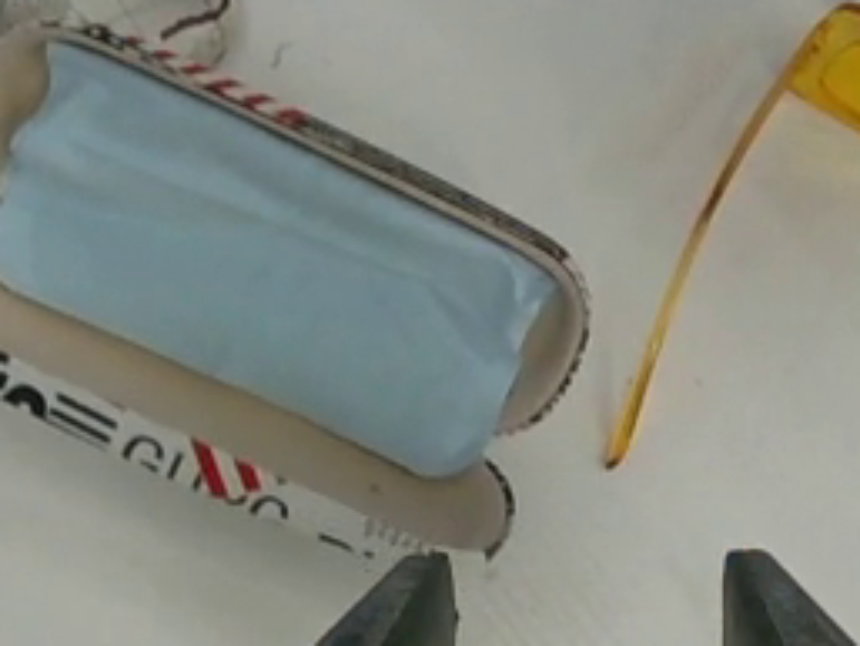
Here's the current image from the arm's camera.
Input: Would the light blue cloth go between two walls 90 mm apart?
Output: Yes
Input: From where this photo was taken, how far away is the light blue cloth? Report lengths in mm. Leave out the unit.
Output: 319
